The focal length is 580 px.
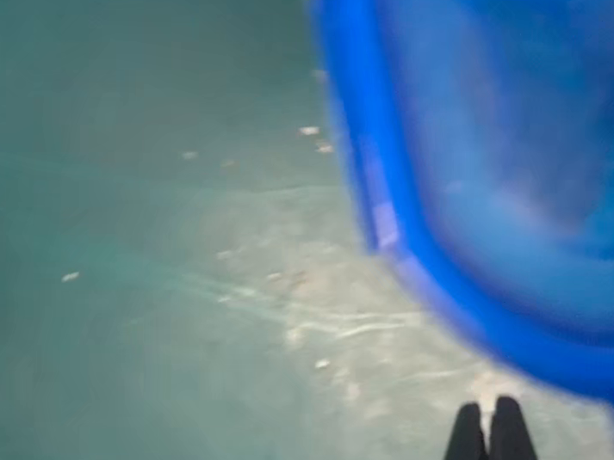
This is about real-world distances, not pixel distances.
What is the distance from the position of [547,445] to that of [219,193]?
159 mm

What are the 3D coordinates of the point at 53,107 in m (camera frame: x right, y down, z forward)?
(-0.105, -0.053, 0.290)

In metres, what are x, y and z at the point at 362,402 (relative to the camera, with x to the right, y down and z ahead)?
(0.024, 0.061, 0.244)

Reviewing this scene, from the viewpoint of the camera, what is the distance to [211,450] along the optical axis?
275mm

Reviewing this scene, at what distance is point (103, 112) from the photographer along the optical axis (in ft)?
0.918

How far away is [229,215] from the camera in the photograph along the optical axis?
26.0cm

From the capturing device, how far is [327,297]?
0.805ft

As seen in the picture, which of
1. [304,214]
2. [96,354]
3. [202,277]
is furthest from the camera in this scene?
[96,354]

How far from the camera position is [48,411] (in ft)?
1.005

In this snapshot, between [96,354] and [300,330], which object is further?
[96,354]

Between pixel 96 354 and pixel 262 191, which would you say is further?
pixel 96 354

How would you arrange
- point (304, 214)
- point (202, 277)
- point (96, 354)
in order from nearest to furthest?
1. point (304, 214)
2. point (202, 277)
3. point (96, 354)

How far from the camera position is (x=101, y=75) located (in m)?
0.278

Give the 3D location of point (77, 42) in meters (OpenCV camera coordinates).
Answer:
(-0.096, -0.079, 0.282)

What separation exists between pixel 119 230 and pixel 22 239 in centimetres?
4.8

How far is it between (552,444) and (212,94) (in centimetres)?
18.6

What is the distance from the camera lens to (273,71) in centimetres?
24.4

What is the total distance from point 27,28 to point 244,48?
105mm

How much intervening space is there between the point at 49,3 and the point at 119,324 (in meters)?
0.134

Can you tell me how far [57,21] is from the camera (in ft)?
0.935

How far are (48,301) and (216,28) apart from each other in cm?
13.3

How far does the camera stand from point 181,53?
26.1 centimetres

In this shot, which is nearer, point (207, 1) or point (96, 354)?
point (207, 1)
